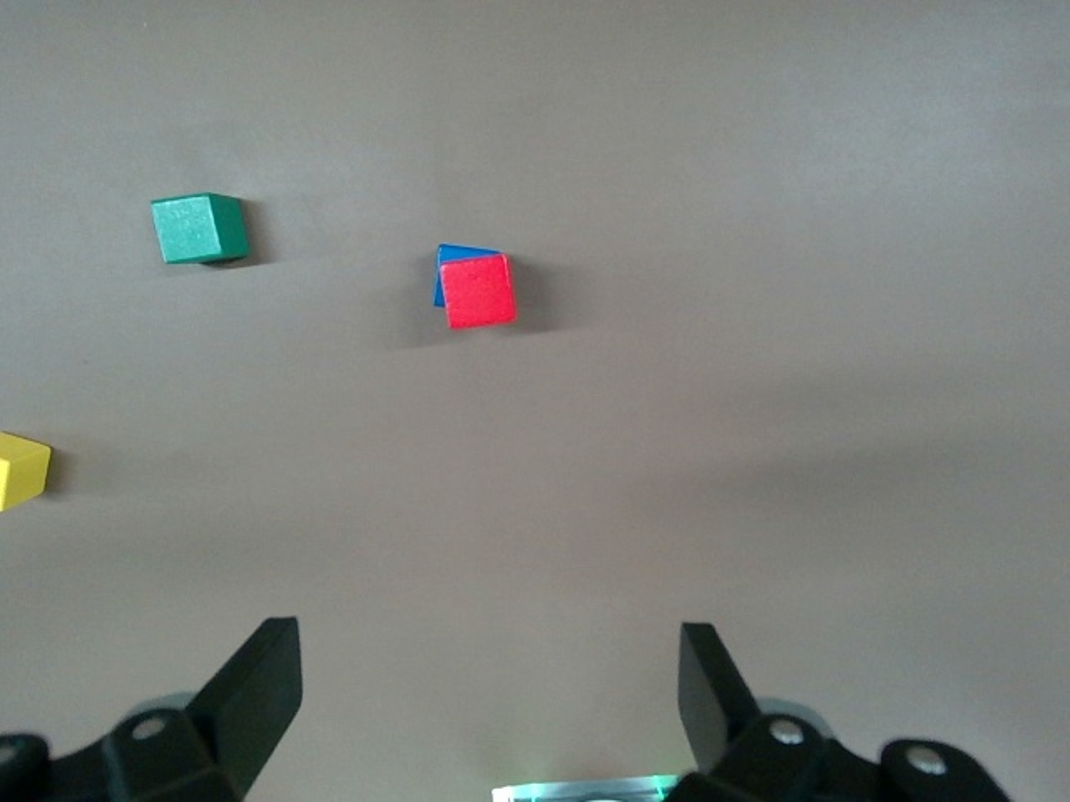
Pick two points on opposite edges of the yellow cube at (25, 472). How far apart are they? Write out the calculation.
Actual size: about 5.5 cm
Edge pixels: (25, 440), (25, 500)
Apparent size = 500 - 440 = 60 px
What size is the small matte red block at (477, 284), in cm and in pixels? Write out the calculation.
Actual size: about 4.9 cm
Edge pixels: (473, 257), (483, 325)
Apparent size = sqrt((483 - 473)^2 + (325 - 257)^2) = 69 px
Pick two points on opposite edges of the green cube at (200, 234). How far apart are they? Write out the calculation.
Actual size: about 5.1 cm
Edge pixels: (196, 194), (204, 260)
Apparent size = sqrt((204 - 196)^2 + (260 - 194)^2) = 66 px
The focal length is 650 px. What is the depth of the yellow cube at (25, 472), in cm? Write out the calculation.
Depth = focal length * actual size / apparent size = 650 * 5.5 / 60 = 59.6 cm
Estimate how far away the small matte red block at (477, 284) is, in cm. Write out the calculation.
Depth = focal length * actual size / apparent size = 650 * 4.9 / 69 = 46.2 cm
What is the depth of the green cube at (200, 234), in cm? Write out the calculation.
Depth = focal length * actual size / apparent size = 650 * 5.1 / 66 = 50.2 cm
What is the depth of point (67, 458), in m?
0.604
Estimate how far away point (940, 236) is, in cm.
55.8
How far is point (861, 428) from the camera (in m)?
0.597
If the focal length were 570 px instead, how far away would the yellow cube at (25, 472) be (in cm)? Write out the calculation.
Depth = focal length * actual size / apparent size = 570 * 5.5 / 60 = 52.2 cm
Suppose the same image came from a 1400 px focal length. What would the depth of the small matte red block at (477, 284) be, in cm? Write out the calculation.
Depth = focal length * actual size / apparent size = 1400 * 4.9 / 69 = 99.4 cm
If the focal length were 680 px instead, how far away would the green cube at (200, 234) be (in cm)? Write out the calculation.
Depth = focal length * actual size / apparent size = 680 * 5.1 / 66 = 52.5 cm
